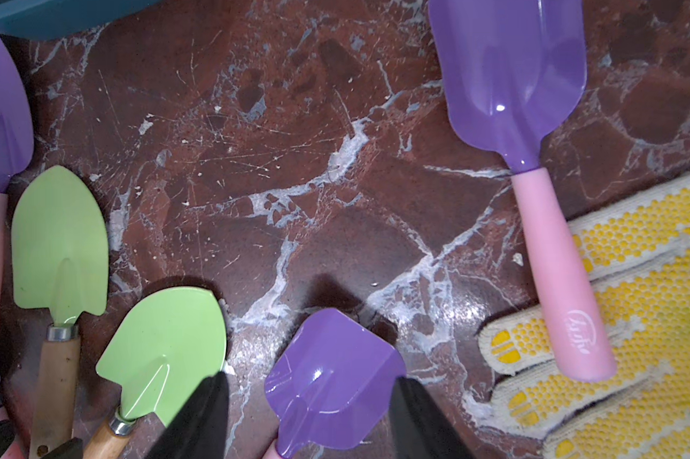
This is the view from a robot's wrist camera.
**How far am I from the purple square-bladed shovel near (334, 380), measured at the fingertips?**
about 14.7 centimeters

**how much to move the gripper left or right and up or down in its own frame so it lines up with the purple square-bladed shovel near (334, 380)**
1.5 centimeters right, 11.5 centimeters down

